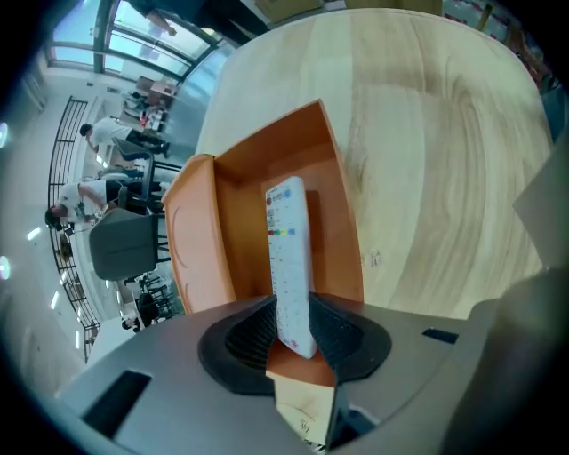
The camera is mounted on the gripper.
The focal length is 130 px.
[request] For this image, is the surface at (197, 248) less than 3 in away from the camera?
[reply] No
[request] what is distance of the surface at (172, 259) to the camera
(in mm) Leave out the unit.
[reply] 172
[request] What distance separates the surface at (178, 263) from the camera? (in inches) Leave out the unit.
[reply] 6.6
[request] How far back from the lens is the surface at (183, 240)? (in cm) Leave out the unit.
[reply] 15.4
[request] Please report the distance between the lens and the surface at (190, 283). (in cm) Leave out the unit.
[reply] 15.5
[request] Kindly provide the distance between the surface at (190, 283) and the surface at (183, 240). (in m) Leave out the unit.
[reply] 0.060
